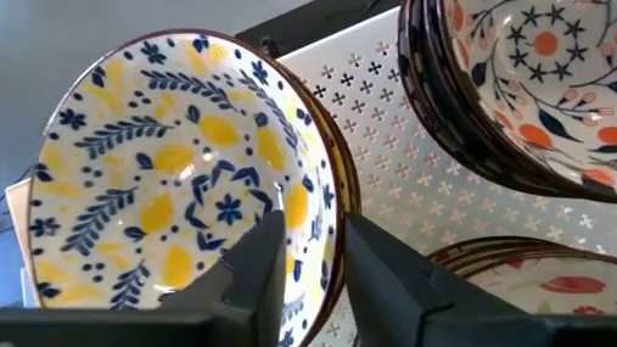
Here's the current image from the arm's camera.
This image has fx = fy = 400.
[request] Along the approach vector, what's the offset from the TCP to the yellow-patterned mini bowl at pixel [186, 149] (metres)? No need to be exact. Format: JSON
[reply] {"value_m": 0.07}
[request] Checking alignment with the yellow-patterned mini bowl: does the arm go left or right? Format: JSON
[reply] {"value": "left"}
